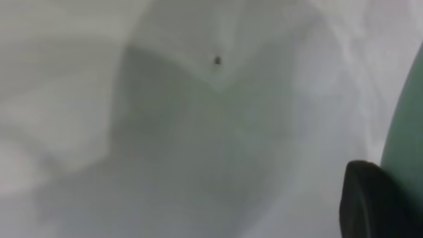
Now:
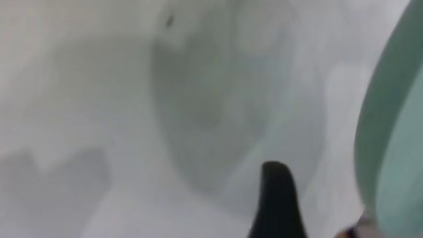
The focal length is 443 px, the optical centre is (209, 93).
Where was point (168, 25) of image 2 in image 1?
[213, 62]
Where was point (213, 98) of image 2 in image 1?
[262, 146]
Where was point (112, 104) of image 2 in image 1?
[141, 156]
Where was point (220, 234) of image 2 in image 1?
out of view
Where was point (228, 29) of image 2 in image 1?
[283, 65]
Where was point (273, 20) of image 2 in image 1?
[335, 55]
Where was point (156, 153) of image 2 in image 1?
[191, 214]
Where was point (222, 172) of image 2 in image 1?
[270, 235]
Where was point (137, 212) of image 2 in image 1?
out of view
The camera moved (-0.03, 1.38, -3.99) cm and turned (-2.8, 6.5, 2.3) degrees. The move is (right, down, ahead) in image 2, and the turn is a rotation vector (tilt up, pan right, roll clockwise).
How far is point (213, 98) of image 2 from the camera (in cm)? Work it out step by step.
Match in image 1: (262, 146)
Lens distortion: small
Without the rotation = (262, 146) rotated by (2.8, -6.5, -2.3) degrees = (213, 123)
Disparity in y = 123 - 98 = 25 px
Pixels from centre = 123 - 93 = 30 px
Depth = (focal length * move down - pixels from centre * move ahead) / disparity = (443 * 1.38 - 30 * (-3.99)) / 25 = (611.34 - (-119.7)) / 25 = 731.04 / 25 = 29.2 cm
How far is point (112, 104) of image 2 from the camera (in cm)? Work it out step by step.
Match in image 1: (141, 156)
Lens distortion: small
Without the rotation = (141, 156) rotated by (2.8, -6.5, -2.3) degrees = (91, 139)
Disparity in y = 139 - 104 = 35 px
Pixels from centre = 139 - 93 = 46 px
Depth = (focal length * move down - pixels from centre * move ahead) / disparity = (443 * 1.38 - 46 * (-3.99)) / 35 = (611.34 - (-183.54)) / 35 = 794.88 / 35 = 22.7 cm
